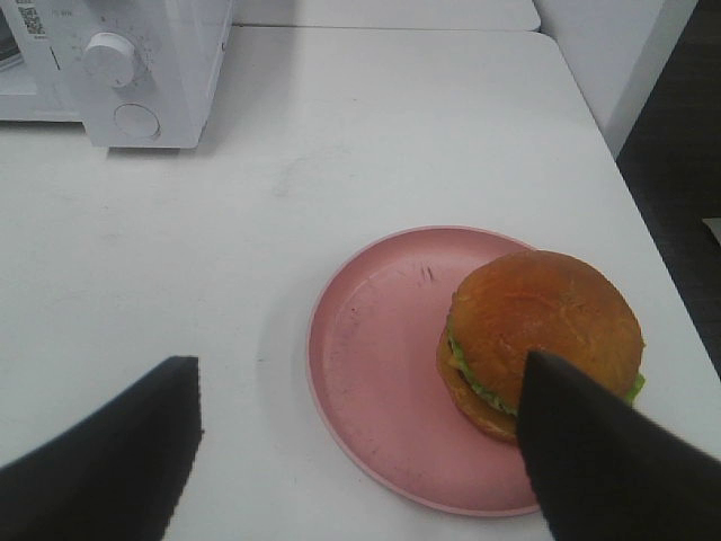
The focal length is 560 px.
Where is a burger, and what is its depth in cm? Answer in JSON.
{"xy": [540, 322], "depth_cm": 30.5}
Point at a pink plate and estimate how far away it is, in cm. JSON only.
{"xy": [377, 348], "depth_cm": 39.7}
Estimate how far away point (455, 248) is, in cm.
44.8
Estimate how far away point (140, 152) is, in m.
0.527
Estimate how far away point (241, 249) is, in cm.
45.8
